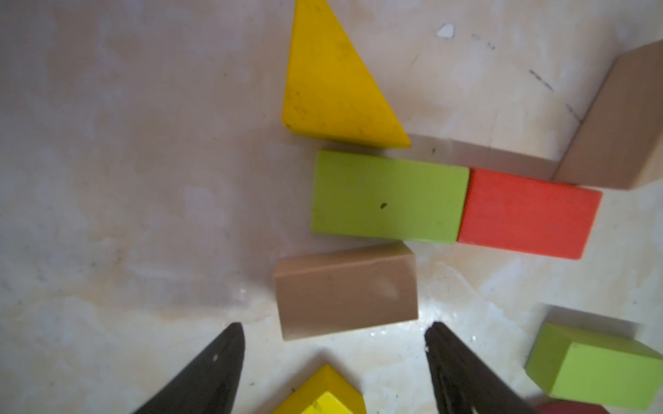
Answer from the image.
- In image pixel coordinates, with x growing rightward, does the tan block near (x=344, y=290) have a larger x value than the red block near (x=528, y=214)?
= no
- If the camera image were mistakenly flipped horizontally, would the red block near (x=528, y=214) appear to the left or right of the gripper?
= left
